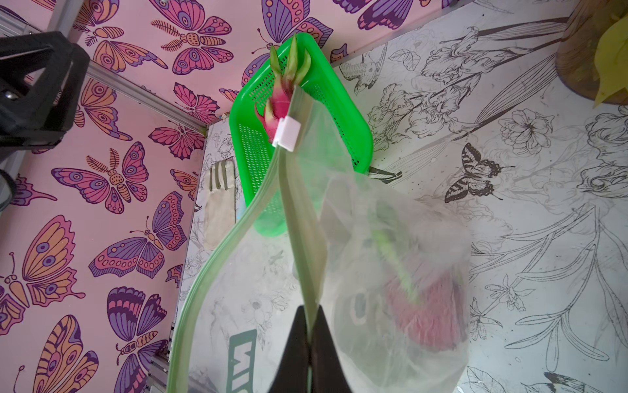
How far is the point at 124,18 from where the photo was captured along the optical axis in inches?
19.15

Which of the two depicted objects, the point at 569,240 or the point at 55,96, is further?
the point at 569,240

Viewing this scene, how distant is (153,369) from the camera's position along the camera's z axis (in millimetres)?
657

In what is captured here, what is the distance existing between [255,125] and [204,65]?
8.36 inches

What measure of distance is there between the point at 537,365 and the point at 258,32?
69.2 cm

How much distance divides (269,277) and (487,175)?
0.407m

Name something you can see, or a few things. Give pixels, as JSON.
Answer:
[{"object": "white slider", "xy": [286, 133]}]

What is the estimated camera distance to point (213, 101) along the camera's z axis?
0.733m

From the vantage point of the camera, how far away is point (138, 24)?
1.641 ft

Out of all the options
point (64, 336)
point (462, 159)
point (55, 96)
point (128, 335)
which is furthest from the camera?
point (128, 335)

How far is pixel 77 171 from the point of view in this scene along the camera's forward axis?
22.54 inches

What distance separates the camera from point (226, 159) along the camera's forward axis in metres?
0.696

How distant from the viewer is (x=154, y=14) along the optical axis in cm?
47.8

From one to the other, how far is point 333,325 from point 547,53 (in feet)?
1.457

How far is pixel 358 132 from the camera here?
1.124 feet

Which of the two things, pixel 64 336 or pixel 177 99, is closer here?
pixel 64 336

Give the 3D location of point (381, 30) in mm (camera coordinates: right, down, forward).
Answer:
(158, -328, 478)

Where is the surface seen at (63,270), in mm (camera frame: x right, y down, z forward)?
(-597, 175, 537)
